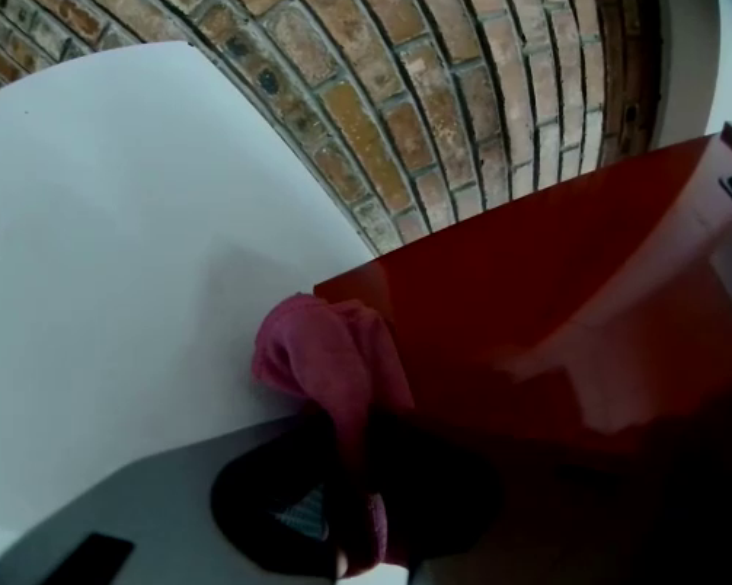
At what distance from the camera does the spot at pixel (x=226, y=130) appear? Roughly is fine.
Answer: Looks like 163 millimeters.
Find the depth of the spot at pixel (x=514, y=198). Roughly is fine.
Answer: Roughly 379 millimeters from the viewpoint.
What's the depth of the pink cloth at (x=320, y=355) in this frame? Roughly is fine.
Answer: About 99 millimeters.
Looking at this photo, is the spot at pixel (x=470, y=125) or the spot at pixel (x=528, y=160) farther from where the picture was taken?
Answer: It's the spot at pixel (x=528, y=160).
